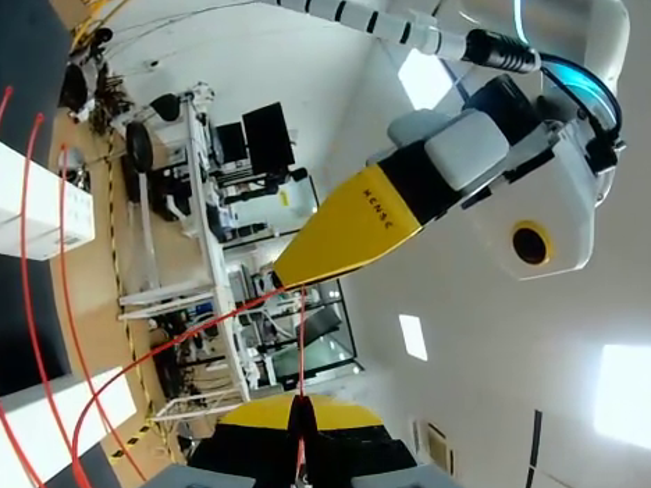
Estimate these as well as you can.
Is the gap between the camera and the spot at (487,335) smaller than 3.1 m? yes
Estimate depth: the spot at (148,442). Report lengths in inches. about 50.1 in
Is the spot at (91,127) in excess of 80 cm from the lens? yes
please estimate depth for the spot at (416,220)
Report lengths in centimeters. about 9.1 cm
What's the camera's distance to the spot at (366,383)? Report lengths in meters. about 4.474 m
